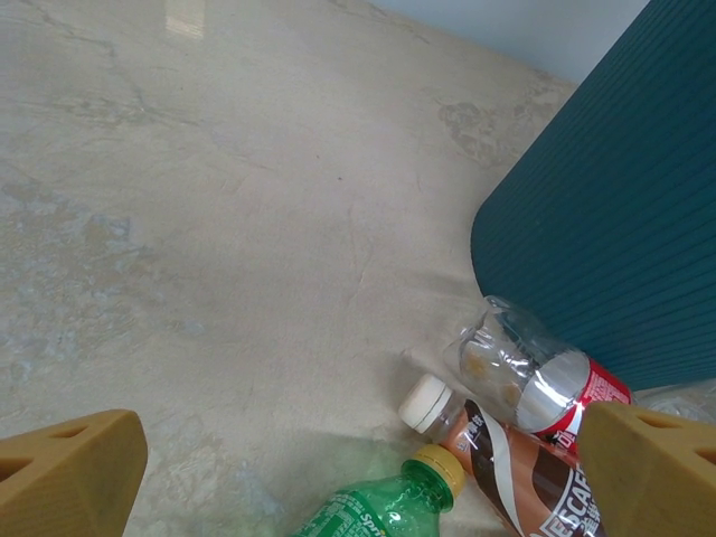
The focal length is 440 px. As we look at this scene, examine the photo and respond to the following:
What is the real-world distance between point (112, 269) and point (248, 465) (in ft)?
0.446

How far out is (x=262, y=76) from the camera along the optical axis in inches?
14.47

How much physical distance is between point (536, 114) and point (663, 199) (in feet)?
1.050

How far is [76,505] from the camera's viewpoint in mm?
74

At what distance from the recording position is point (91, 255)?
9.87 inches

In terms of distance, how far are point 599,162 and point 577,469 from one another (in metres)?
0.165

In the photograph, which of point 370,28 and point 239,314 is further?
point 370,28

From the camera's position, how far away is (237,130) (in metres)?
0.331

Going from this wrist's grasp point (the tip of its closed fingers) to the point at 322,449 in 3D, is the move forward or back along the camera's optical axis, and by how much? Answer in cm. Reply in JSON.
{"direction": "forward", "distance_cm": 15.1}

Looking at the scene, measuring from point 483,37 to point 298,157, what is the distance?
33.3 centimetres

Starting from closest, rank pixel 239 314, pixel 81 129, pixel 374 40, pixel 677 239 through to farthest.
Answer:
pixel 677 239, pixel 239 314, pixel 81 129, pixel 374 40

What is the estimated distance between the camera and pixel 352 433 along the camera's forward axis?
25.4 cm

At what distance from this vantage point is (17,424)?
203 millimetres

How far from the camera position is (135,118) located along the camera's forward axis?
1.002ft

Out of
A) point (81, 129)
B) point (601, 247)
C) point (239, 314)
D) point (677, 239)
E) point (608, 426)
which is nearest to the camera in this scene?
point (608, 426)

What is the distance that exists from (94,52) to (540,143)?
13.00 inches

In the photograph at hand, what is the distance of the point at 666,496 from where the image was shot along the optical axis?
67mm

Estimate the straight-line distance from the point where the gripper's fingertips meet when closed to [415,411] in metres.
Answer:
0.166

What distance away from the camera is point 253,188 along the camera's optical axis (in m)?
0.311

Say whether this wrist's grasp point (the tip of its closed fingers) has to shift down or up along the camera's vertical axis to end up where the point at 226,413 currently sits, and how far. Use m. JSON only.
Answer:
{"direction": "down", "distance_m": 0.046}

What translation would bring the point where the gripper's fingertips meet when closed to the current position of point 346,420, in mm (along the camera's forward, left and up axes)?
(162, 5, -57)

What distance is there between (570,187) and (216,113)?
254 mm

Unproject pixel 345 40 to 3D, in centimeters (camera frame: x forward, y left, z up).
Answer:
(43.0, 0.8, 22.3)

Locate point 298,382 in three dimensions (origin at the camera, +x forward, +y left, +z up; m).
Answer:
(0.257, 0.033, -0.069)

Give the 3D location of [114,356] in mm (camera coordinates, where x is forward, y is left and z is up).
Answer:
(231, 127, -48)

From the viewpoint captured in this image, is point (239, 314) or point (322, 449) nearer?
point (322, 449)
